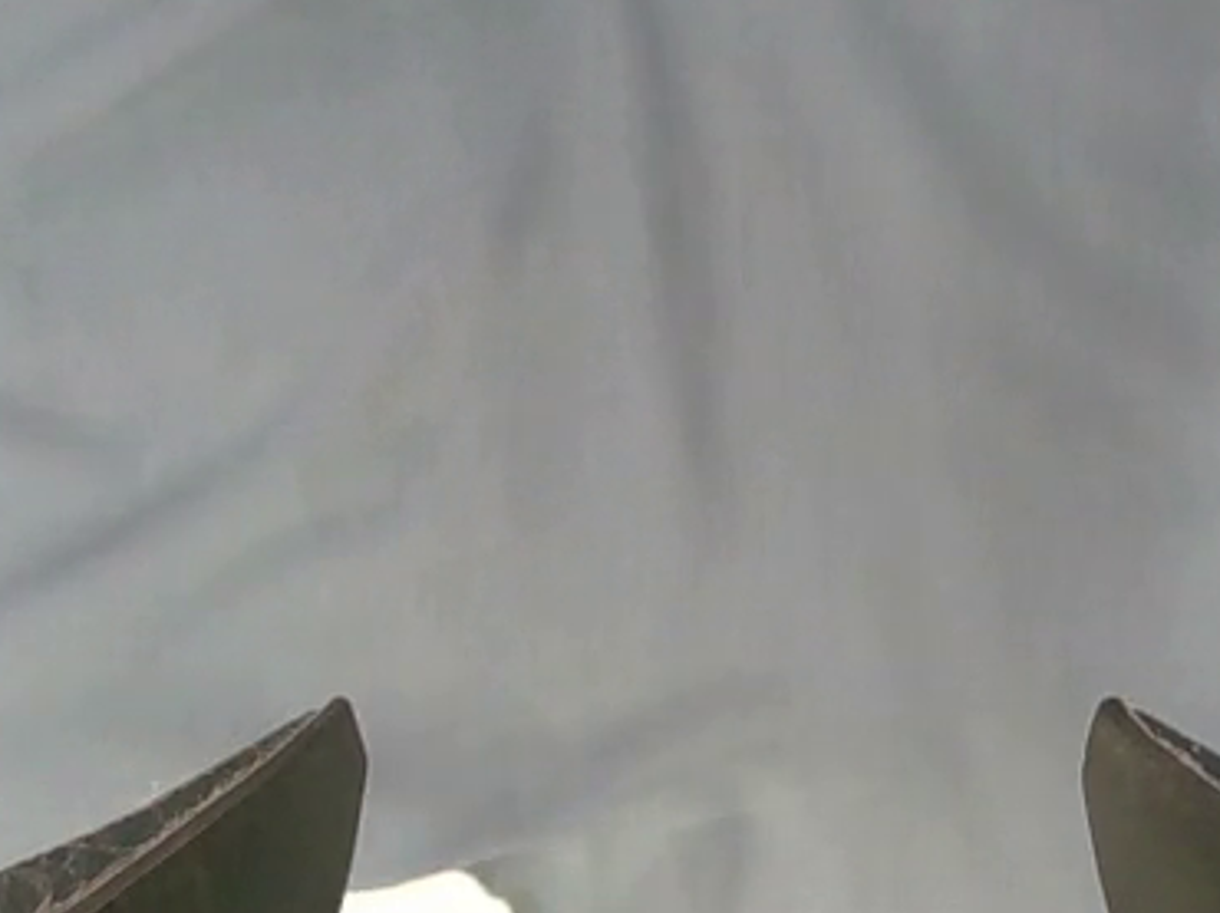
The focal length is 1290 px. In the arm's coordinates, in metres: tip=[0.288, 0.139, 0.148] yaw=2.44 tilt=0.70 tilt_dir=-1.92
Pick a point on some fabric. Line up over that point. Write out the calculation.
Fabric: at (723, 294)
Going straight down, the gripper lands at: (899, 523)
Offset right in the image: about -0.039 m
Offset up in the image: about 0.047 m
Image right, in the arm's axes = (cos(yaw), sin(yaw)) = (cos(2.44), sin(2.44)) = (-0.764, 0.645)
Image up, in the arm's axes = (-sin(yaw), cos(yaw)) = (-0.645, -0.764)
Move = offset right * image right + offset up * image up = -0.039 * (-0.764, 0.645) + 0.047 * (-0.645, -0.764) = (-0.001, -0.061) m
New position = tip + move = (0.288, 0.139) + (-0.001, -0.061) = (0.287, 0.078) m
Distance to move = sqrt((-0.001)^2 + (-0.061)^2) = 0.061 m
Already lined up (within 0.02 m)? 0.061 >= 0.02, so no
